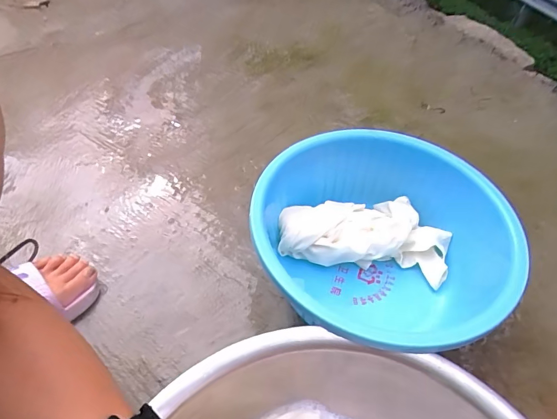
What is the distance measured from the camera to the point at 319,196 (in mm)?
668

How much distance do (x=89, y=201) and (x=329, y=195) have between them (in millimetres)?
429

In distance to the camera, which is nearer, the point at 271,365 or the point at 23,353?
the point at 23,353

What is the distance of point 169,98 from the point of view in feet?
3.422

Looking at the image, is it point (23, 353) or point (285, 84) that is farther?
point (285, 84)

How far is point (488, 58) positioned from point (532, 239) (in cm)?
66.2

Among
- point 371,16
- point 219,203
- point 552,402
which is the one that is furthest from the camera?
point 371,16

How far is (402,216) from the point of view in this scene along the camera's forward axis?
25.14 inches

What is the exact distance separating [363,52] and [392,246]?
2.660 ft

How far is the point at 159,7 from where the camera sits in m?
1.250

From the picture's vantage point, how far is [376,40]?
4.072 ft

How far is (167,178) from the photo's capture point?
30.15 inches

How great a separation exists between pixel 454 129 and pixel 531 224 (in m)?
0.285

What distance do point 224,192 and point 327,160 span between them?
0.223 meters

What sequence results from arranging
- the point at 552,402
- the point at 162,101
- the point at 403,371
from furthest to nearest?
the point at 162,101
the point at 552,402
the point at 403,371

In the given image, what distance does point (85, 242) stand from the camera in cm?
65.1

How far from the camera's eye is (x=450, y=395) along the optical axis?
1.321 ft

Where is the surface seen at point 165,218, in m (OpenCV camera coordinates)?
(-0.201, 0.015, 0.696)

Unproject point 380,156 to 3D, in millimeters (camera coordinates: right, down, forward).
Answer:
(168, -88, 647)

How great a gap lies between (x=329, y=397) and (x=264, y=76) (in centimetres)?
85.2

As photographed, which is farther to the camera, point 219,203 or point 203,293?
point 219,203

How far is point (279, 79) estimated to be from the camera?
3.426 feet

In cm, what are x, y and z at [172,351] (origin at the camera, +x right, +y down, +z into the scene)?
(-14.6, 19.5, 54.0)
